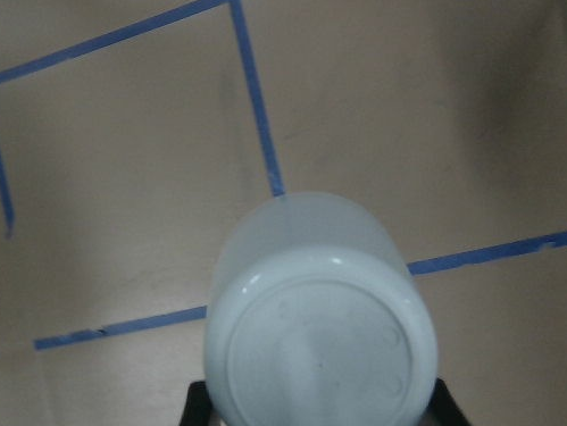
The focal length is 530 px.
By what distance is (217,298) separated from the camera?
133 mm

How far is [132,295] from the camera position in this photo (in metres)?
0.444

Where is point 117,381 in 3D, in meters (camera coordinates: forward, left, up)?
(0.451, 0.143, -0.145)

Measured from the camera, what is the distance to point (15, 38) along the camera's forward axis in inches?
17.90

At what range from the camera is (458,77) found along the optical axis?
376 millimetres

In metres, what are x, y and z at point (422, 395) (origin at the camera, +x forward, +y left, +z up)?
(0.132, -0.035, -0.046)

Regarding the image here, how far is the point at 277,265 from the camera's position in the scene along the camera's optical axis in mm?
126

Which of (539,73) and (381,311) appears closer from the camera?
(381,311)

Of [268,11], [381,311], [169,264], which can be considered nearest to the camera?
[381,311]

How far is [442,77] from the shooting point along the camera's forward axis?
37.8 centimetres

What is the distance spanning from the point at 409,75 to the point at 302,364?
30.0 centimetres

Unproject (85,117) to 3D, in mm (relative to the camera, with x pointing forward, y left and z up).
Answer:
(444, 167, 80)

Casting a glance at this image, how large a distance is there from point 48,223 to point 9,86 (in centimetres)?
12.4

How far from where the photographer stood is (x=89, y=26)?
17.27 inches

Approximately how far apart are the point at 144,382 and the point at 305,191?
0.213m

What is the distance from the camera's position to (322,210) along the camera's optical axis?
15.9cm

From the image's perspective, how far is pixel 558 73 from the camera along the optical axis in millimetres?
361

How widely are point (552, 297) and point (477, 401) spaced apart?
0.093 metres

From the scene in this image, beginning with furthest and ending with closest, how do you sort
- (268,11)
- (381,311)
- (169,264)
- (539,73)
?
(169,264) → (268,11) → (539,73) → (381,311)

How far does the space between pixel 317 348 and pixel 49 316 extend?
0.401m

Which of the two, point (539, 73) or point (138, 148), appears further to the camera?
point (138, 148)

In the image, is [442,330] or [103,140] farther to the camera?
[103,140]

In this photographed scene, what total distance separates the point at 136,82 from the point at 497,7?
0.909 feet
